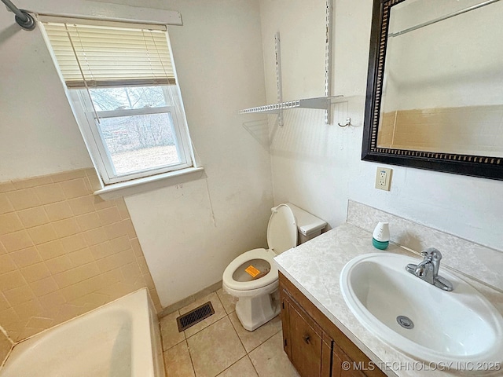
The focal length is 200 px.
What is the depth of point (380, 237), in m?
0.965
